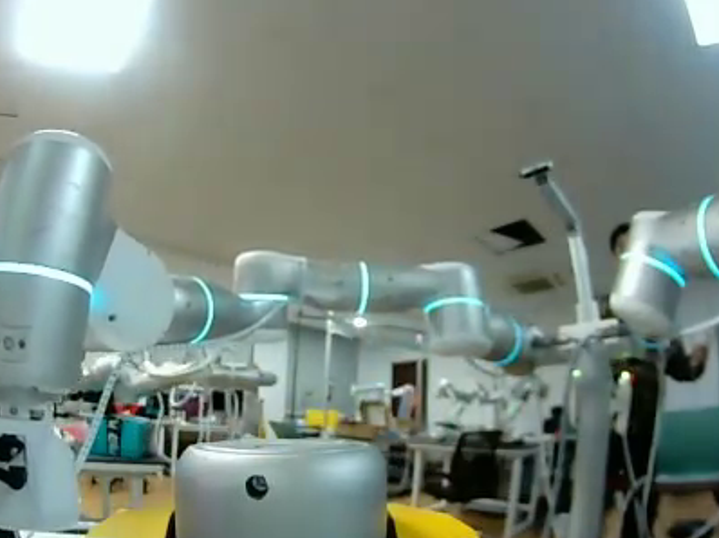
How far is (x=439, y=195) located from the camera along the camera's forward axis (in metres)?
2.935

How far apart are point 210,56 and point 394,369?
489.9cm

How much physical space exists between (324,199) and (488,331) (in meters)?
2.424

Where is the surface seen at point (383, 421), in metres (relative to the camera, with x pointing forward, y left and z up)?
(4.205, -0.322, -1.752)

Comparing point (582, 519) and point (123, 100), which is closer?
point (582, 519)

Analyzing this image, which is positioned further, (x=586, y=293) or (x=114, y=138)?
(x=114, y=138)

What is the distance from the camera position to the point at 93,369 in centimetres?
126.2

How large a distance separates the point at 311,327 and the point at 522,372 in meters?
4.237

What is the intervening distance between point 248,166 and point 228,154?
0.610 ft

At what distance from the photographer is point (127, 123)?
6.553 feet

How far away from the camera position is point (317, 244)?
12.448 feet

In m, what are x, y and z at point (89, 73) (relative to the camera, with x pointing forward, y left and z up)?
(1.537, 1.381, 1.197)

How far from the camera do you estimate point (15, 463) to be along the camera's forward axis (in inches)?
5.08

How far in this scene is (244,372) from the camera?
6.515ft

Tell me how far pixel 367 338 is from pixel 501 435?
2925 millimetres

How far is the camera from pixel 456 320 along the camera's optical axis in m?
0.735

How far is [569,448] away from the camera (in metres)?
3.188

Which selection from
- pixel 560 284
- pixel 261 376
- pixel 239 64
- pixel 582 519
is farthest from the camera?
pixel 560 284

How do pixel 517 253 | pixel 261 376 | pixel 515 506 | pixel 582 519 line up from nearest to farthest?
pixel 582 519, pixel 261 376, pixel 515 506, pixel 517 253

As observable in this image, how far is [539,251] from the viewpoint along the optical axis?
3655mm

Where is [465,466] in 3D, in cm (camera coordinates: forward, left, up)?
(243.0, -81.9, -136.9)

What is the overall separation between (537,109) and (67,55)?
2.509m

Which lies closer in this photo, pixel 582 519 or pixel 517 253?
pixel 582 519
